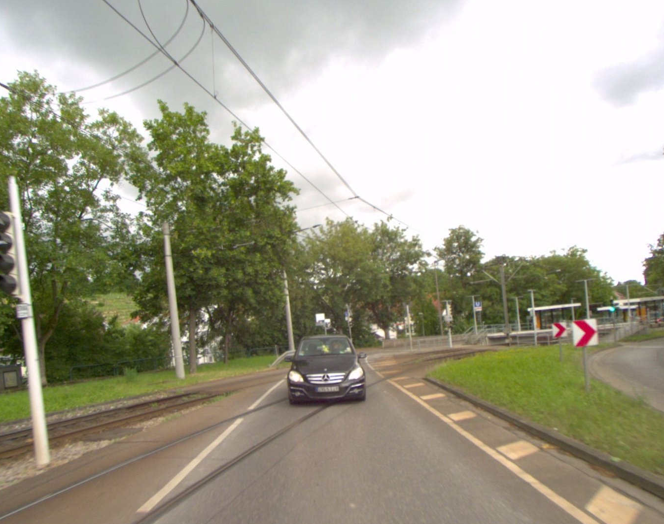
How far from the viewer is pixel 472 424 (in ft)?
27.0

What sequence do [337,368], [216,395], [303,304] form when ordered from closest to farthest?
[337,368], [216,395], [303,304]

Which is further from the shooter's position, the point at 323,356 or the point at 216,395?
the point at 216,395

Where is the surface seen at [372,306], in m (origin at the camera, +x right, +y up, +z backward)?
(4.17, -4.79, -47.73)

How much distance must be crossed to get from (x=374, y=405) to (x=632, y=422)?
18.5ft

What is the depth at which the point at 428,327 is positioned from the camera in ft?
206

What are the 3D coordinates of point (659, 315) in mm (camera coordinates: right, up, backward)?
(35895, -6182, -50841)

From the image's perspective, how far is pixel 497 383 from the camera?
38.0ft

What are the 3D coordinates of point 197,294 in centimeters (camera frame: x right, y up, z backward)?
(-671, -162, -2196)

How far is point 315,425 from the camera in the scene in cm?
887

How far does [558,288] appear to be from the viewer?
256ft

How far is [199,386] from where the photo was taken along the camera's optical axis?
1713 centimetres

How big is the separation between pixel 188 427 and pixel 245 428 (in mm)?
1303

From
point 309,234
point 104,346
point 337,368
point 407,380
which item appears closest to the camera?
point 337,368

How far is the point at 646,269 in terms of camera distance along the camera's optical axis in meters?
33.5

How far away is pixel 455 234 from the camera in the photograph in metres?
62.8

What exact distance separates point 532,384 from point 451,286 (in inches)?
2133

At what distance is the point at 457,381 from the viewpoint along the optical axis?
1305cm

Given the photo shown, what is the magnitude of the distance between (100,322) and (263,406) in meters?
21.1

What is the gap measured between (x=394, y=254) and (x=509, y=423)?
45008mm

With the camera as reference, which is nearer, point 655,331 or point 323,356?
point 323,356

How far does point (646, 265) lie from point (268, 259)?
28.8 m
